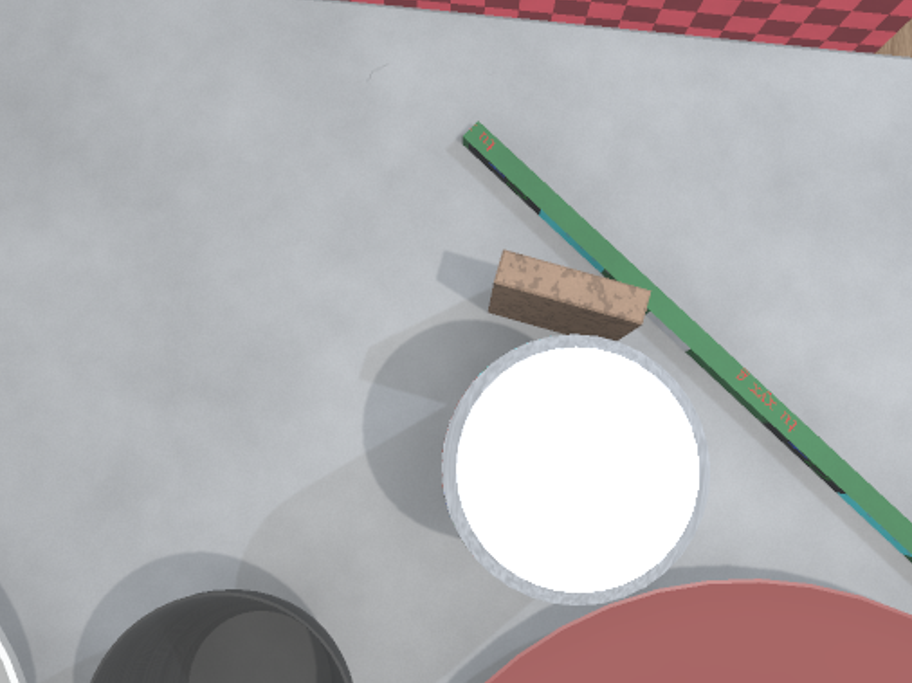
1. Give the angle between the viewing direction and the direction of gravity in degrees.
6
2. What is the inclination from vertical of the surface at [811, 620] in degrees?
65
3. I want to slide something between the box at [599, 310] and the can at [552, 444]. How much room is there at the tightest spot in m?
0.012
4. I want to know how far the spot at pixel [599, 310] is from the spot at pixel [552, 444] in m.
0.059
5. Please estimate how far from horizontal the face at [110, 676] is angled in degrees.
83
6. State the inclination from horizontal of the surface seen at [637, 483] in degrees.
0
